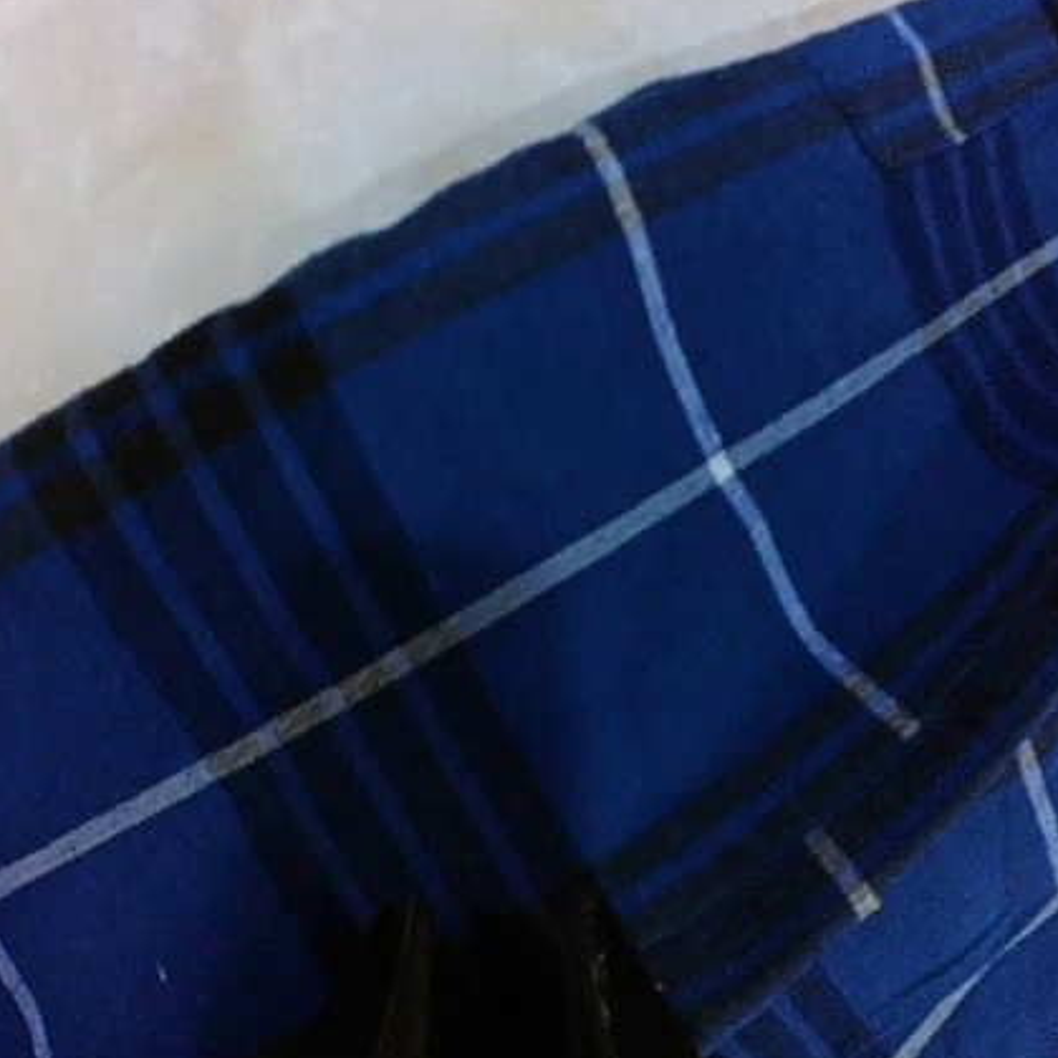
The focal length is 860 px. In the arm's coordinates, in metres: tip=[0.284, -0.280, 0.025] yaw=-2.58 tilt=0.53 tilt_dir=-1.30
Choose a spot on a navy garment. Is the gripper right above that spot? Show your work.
Navy garment: pixel (761, 516)
Spot straight below the gripper: (491, 927)
Offset right in the picture ≈ 0.040 m
Offset up in the picture ≈ 0.052 m
Picture right, in the arm's axes = (cos(yaw), sin(yaw)) = (cos(-2.58), sin(-2.58)) = (-0.846, -0.533)
Picture up, in the arm's axes = (-sin(yaw), cos(yaw)) = (0.533, -0.846)
Move = offset right * picture right + offset up * picture up = 0.040 * (-0.846, -0.533) + 0.052 * (0.533, -0.846) = (-0.006, -0.065) m
Goal = tip + move = (0.284, -0.280) + (-0.006, -0.065) = (0.278, -0.345) m
Distance to move = sqrt((-0.006)^2 + (-0.065)^2) = 0.065 m
Lined up (within 0.02 m)? 0.065 >= 0.02, so no
